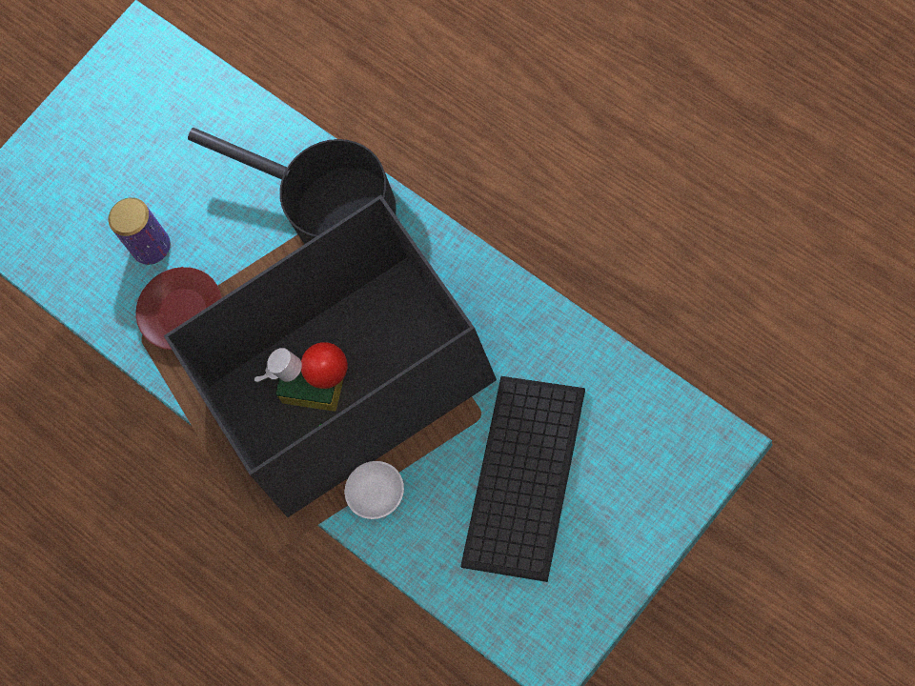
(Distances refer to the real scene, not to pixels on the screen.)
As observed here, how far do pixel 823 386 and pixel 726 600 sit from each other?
445mm

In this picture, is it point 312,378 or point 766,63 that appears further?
point 766,63

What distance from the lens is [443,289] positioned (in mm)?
2827

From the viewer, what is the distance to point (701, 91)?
12.837ft

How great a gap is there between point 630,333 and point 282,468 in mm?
1119

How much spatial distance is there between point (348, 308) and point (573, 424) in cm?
41.1

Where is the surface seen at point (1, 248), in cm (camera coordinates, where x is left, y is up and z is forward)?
(74.8, 15.6, 322.5)

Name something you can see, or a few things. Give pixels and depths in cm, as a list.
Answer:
- can (139, 231): 306.0 cm
- cylinder (284, 364): 292.9 cm

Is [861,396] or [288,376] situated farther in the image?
[861,396]

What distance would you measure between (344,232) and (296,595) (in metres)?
0.997

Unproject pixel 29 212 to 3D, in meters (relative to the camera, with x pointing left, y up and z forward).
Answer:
(0.706, 0.214, 3.241)

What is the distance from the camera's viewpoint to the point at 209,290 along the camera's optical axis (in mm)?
3120

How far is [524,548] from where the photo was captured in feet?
9.452

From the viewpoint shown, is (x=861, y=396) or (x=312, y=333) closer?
(x=312, y=333)

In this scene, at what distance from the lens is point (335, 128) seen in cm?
401.9

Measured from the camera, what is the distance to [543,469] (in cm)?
292.0

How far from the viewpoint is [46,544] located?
3.794m

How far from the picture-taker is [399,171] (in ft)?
12.987
